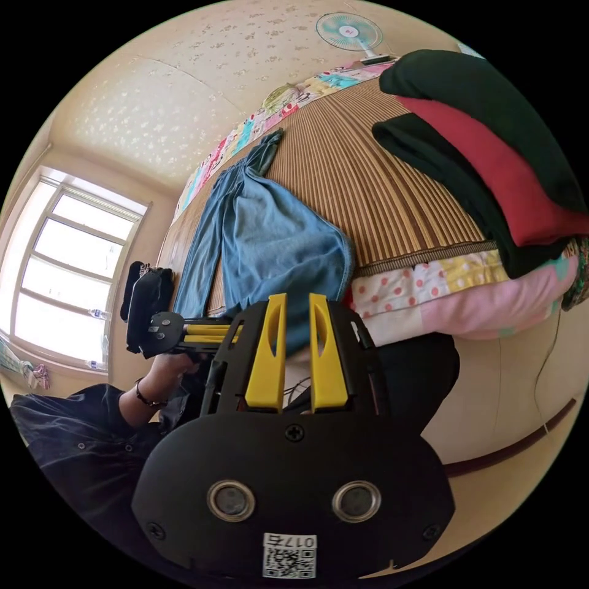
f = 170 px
Depth reading at the spot at pixel x=345, y=180? Close to 251 millimeters.
Report the depth value at the spot at pixel x=392, y=223. That's 196 millimeters.
Compute the depth of the spot at pixel x=440, y=281 in camera coordinates. It's 152 millimeters away.
